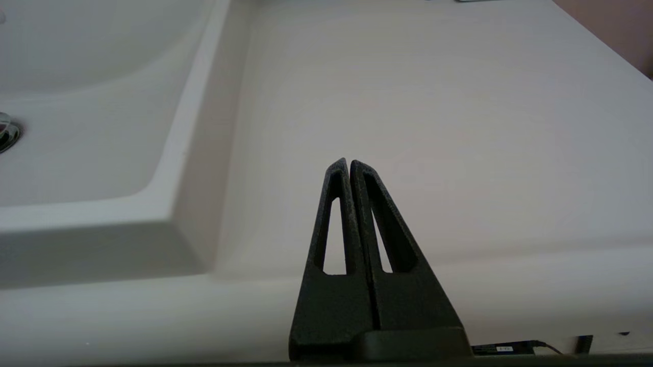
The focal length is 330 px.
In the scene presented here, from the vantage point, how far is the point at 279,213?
0.735 ft

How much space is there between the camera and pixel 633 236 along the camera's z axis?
0.657 feet

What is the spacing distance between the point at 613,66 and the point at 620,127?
88 mm

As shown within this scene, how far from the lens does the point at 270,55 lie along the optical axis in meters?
0.344

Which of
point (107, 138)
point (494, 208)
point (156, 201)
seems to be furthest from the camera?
point (107, 138)

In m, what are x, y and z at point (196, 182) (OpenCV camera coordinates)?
(-0.074, -0.001, 0.185)

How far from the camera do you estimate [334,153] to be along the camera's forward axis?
0.254 meters

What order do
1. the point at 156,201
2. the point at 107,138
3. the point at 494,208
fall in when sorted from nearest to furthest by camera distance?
the point at 156,201 → the point at 494,208 → the point at 107,138

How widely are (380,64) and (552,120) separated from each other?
0.517 feet

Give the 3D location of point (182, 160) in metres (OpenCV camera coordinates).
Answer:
(-0.077, -0.013, 0.173)

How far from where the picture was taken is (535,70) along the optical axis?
305 millimetres

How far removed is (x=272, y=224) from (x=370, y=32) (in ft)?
0.834

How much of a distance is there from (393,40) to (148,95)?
0.271m

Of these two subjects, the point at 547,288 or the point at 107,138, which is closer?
the point at 547,288

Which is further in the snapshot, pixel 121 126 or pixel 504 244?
pixel 121 126

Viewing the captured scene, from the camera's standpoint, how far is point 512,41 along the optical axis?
336mm

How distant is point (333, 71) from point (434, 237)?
0.193 metres

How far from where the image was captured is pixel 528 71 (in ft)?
1.002

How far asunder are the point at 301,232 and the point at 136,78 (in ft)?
0.998

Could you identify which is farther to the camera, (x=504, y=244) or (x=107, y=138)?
(x=107, y=138)

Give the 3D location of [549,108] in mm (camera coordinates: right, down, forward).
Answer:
(185, -64, 272)

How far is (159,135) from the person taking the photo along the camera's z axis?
0.312m

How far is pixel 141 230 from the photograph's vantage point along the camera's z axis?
6.08 inches
